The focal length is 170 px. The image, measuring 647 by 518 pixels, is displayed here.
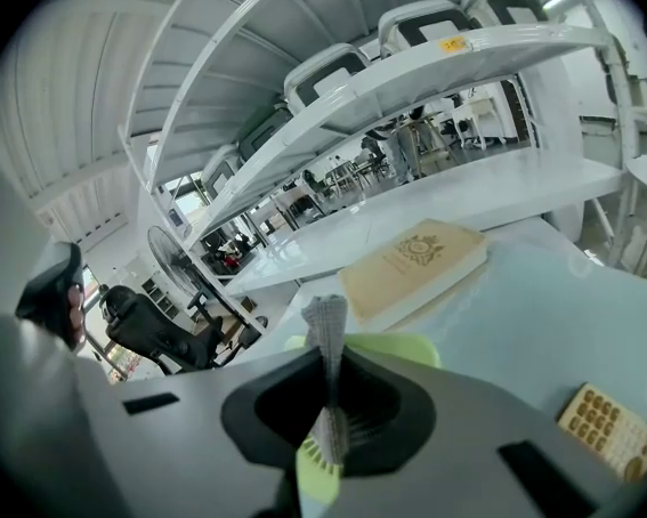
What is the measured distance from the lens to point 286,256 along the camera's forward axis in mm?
838

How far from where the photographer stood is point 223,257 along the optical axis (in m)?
3.81

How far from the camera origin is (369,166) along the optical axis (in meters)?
3.76

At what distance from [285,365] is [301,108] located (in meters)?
0.68

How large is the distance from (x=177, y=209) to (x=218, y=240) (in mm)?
1305

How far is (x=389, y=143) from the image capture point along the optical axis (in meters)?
1.86

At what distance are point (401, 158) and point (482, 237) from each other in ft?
7.75

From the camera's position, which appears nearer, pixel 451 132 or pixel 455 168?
pixel 455 168

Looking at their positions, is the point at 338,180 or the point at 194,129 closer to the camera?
the point at 194,129

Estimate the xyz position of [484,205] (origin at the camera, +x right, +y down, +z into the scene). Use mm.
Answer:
(409, -137, 325)

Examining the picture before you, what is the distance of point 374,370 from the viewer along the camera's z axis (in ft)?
0.23

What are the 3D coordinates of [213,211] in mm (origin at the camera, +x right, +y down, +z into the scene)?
(-440, -189, 615)

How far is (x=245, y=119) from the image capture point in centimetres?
82.2

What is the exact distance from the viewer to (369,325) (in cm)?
20.9

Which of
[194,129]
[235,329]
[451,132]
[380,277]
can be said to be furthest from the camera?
[451,132]

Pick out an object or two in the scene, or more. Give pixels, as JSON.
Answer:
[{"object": "fan", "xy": [168, 255]}]

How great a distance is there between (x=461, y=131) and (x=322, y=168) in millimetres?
3330

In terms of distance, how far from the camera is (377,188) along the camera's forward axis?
128.51 inches
